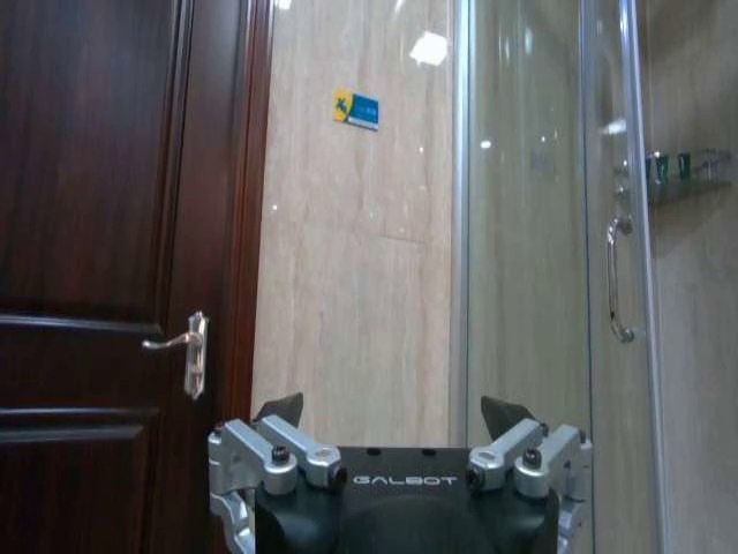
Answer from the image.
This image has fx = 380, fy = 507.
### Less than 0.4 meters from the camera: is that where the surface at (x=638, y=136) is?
No.

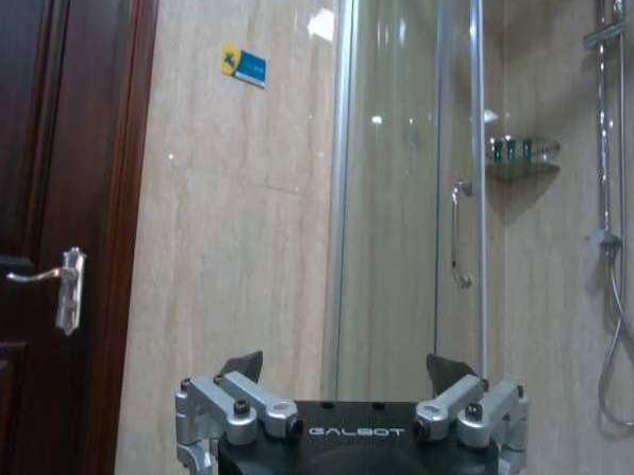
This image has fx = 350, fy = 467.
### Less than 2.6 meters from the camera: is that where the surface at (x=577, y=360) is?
Yes.

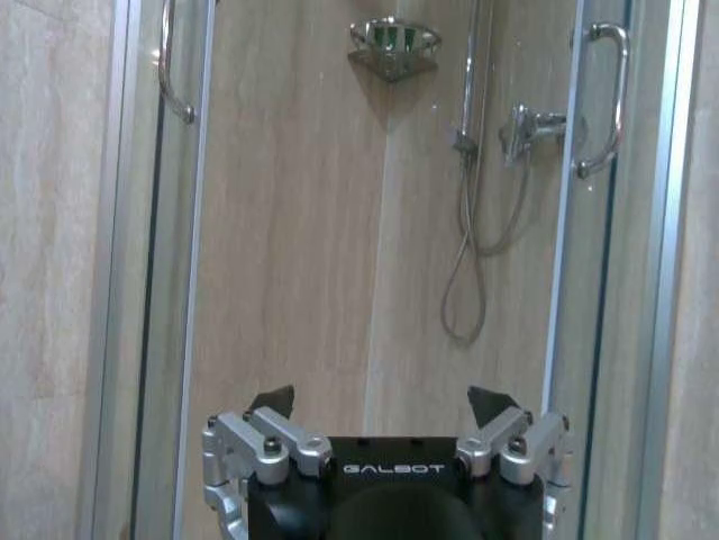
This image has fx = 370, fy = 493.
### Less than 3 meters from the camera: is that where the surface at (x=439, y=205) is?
Yes.

